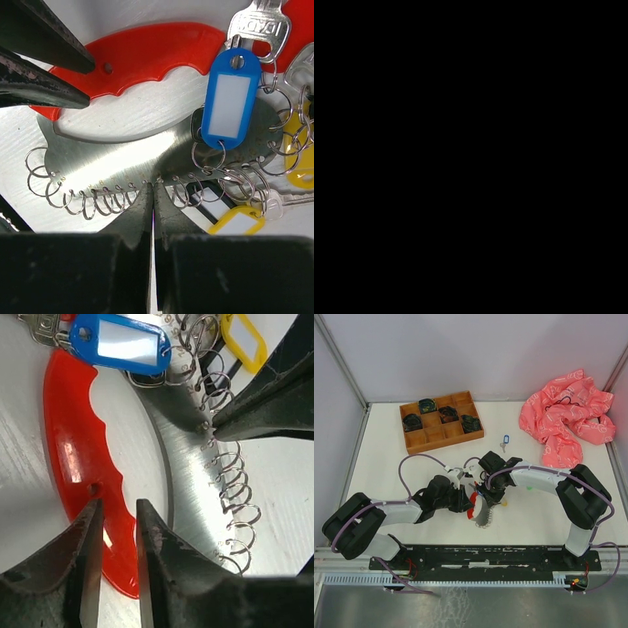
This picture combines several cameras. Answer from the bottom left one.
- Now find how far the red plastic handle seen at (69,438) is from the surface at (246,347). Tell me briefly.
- Looks like 12.2 cm.
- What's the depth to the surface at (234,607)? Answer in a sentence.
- It's 3.3 cm away.
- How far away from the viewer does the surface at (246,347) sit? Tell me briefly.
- 20.7 cm from the camera.
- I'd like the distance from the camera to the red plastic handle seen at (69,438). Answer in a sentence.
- The red plastic handle seen at (69,438) sits about 14.3 cm away.
